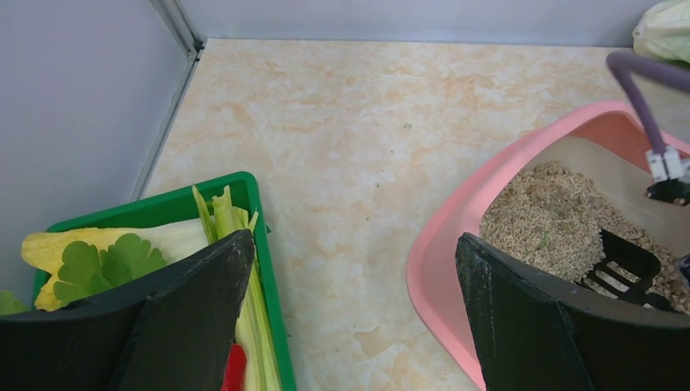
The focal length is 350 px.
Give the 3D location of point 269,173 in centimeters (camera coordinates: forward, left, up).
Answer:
(47.8, 11.0, 2.9)

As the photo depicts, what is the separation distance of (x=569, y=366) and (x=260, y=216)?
342mm

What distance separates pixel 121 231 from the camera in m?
0.36

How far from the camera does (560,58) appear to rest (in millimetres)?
535

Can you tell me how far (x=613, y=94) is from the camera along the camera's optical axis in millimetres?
499

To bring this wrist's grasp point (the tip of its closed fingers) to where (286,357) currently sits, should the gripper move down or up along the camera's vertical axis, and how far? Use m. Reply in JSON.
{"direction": "down", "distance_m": 0.128}

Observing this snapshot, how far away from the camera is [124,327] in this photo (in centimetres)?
6.7

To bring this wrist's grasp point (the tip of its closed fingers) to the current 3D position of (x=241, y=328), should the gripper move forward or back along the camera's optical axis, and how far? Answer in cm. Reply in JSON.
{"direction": "forward", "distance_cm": 16.9}

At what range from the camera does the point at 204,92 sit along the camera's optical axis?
0.56m

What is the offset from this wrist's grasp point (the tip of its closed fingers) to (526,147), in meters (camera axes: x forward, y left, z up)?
(0.147, -0.148, 0.060)

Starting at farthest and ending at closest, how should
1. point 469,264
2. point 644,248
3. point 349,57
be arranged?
point 349,57
point 644,248
point 469,264

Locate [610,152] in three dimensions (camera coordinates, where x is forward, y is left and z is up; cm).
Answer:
(36.7, -27.4, 4.5)

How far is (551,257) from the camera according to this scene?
384mm

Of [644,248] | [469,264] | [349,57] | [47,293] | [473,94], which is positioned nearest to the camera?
[469,264]

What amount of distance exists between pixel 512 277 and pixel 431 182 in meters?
0.36

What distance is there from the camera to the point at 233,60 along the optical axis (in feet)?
1.91

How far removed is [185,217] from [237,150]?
0.13 m

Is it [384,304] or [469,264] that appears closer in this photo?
[469,264]

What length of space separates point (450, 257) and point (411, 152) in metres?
0.23

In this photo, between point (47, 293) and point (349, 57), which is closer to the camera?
point (47, 293)

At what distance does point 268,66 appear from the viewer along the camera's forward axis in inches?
22.47

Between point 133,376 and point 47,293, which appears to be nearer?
point 133,376

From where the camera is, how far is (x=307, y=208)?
45.1 centimetres

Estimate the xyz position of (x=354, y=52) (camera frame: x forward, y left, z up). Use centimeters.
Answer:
(57.2, -0.6, 23.3)

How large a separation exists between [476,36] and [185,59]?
0.51 meters

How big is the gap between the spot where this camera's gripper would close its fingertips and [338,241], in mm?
281

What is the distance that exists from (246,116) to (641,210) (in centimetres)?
51.3
